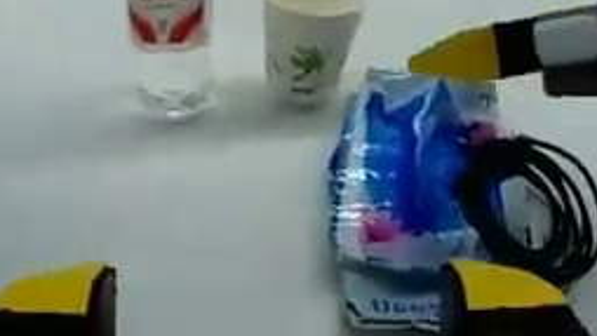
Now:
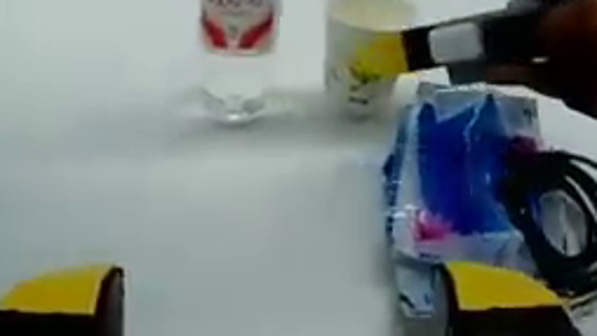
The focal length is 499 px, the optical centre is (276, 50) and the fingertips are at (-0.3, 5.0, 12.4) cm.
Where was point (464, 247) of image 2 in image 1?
[415, 249]
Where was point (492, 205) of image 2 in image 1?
[446, 201]
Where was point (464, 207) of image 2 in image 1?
[415, 205]
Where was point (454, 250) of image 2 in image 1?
[405, 252]
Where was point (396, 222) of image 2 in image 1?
[341, 222]
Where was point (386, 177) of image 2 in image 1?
[331, 173]
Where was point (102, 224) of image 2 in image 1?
[49, 230]
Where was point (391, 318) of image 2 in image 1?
[338, 325]
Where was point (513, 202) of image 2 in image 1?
[469, 196]
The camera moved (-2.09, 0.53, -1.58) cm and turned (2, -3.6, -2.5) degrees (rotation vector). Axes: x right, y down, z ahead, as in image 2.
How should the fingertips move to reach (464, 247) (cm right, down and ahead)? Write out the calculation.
Same point in image 1: (415, 249)
Lens distortion: too large to triangulate
Estimated depth ≈ 23.9 cm
Right of the camera ≈ 10.0 cm
Down from the camera ≈ 10.6 cm
Offset = (right, down, depth) - fingertips = (10.0, 10.6, 23.9) - (-0.3, 5.0, 12.4) = (10.3, 5.6, 11.5) cm
Would the fingertips close on that exact spot? no
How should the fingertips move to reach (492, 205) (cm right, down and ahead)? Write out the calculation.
Same point in image 1: (446, 201)
Lens distortion: too large to triangulate
Estimated depth ≈ 25.4 cm
Right of the camera ≈ 12.2 cm
Down from the camera ≈ 8.8 cm
Offset = (right, down, depth) - fingertips = (12.2, 8.8, 25.4) - (-0.3, 5.0, 12.4) = (12.5, 3.8, 13.0) cm
Would the fingertips close on that exact spot? no
